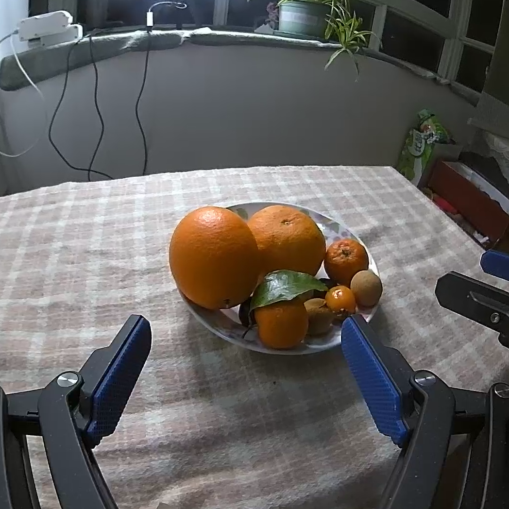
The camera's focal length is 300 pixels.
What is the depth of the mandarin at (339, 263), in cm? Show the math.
Physical size ≈ 3.9 cm
Endpoints: (328, 275), (361, 244)
Apparent size = √((361 − 328)² + (275 − 244)²) = 45 px
Distance = focal length × physical size / apparent size = 300 × 3.9 / 45 = 26.0 cm
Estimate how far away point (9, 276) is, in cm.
24.0
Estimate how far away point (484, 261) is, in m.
0.179
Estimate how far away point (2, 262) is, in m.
0.251
